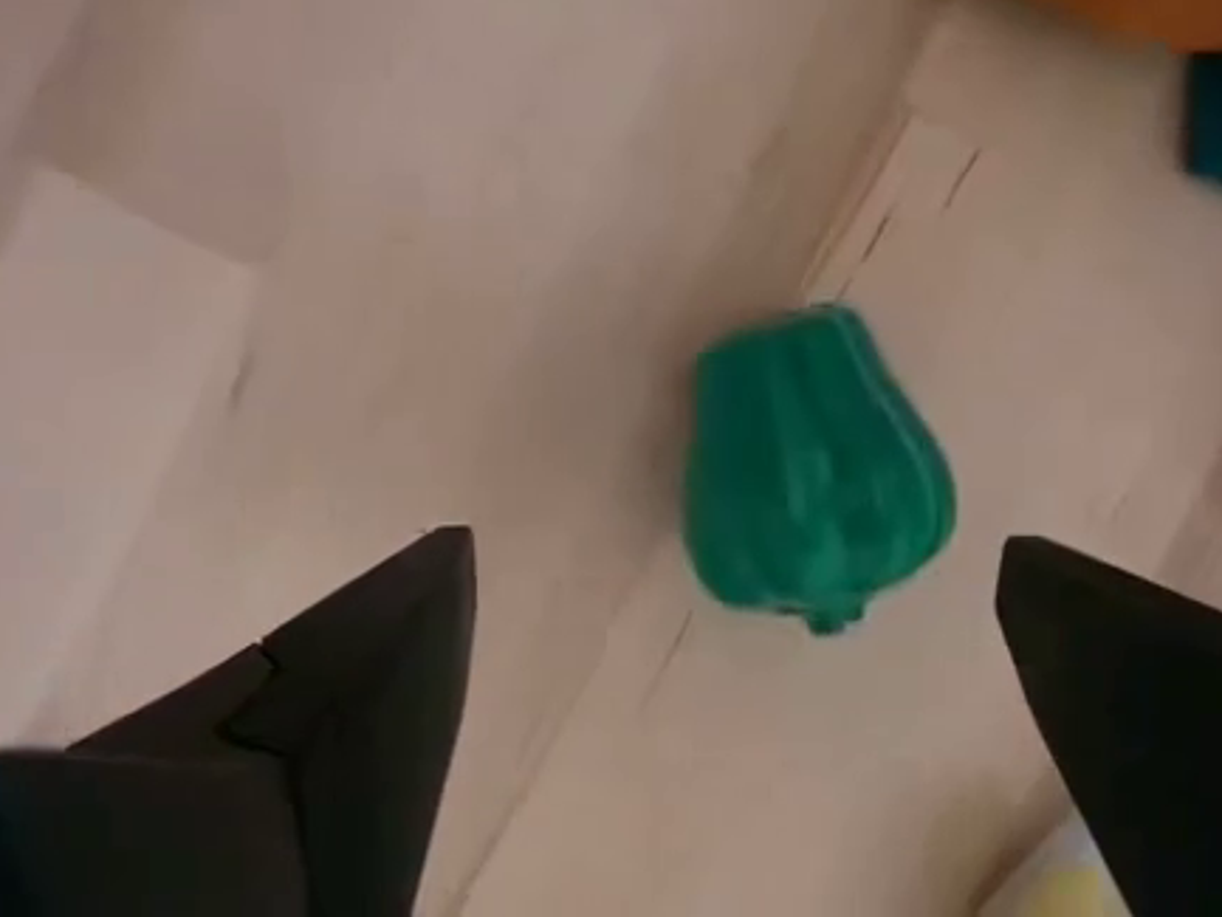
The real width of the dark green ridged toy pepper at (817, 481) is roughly 4.8 cm.
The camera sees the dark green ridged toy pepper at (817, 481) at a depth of 15.8 cm.
